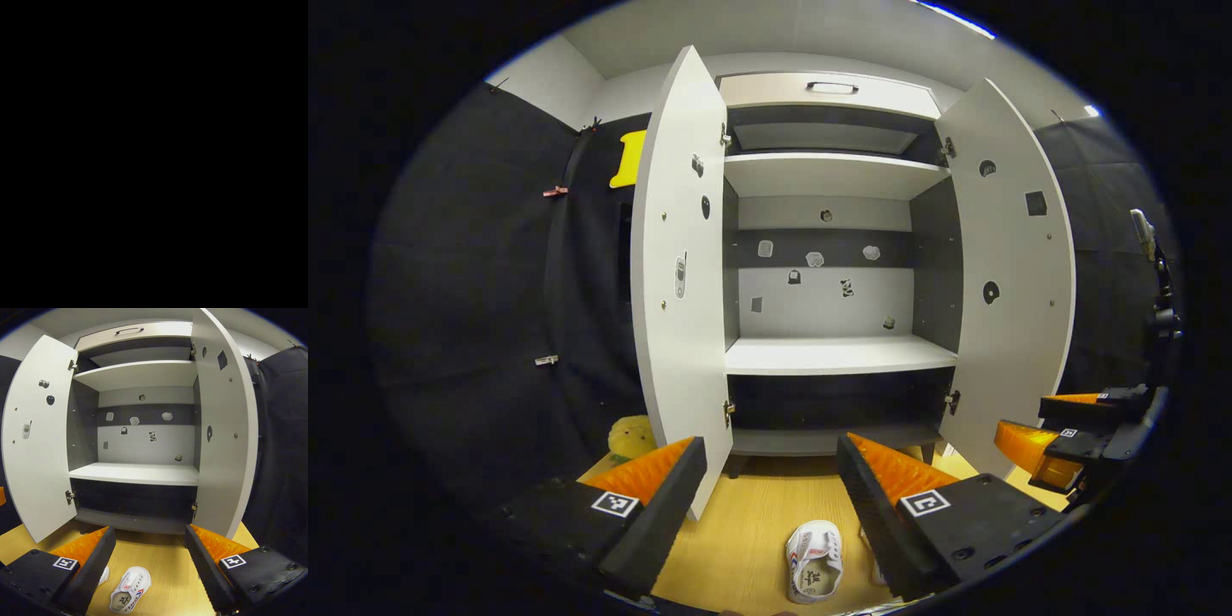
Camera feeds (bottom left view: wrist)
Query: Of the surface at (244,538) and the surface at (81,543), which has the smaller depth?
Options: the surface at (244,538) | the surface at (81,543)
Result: the surface at (81,543)
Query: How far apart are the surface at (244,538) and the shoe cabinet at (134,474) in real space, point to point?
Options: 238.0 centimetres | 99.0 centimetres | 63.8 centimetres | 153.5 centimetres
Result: 63.8 centimetres
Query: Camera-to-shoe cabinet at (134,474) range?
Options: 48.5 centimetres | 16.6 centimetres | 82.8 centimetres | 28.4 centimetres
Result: 48.5 centimetres
